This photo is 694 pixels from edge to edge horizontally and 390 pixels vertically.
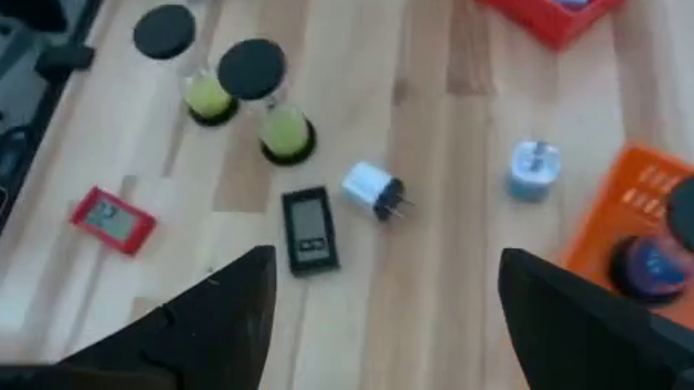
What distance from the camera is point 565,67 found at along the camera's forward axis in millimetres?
396

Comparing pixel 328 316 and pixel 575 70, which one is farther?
pixel 575 70

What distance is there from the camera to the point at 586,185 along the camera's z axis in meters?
0.35

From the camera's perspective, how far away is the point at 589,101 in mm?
381

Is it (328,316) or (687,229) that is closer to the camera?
(687,229)

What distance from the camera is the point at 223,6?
48.5 cm

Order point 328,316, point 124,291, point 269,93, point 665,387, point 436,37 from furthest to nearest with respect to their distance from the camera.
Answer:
point 436,37, point 124,291, point 328,316, point 269,93, point 665,387

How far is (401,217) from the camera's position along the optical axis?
367mm

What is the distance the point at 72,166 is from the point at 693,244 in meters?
0.45

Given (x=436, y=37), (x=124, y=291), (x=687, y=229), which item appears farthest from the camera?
(x=436, y=37)

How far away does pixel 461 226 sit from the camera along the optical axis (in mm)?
357

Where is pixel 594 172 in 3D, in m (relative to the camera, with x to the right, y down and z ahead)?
(0.178, -0.016, 0.358)

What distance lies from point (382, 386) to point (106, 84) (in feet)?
1.21

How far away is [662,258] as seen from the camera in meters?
0.28

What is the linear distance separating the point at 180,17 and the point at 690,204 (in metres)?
0.33

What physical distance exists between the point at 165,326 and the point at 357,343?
28.1 cm

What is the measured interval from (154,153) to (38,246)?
0.12 metres

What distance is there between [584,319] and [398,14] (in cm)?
41.3

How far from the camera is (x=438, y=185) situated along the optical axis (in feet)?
1.23

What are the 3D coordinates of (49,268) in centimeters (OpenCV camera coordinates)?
(-23.9, 5.9, 39.6)

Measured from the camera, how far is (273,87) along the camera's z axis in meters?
0.31

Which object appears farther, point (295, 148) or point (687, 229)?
point (295, 148)

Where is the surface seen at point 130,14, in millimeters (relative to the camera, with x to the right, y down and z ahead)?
(-222, -185, 502)
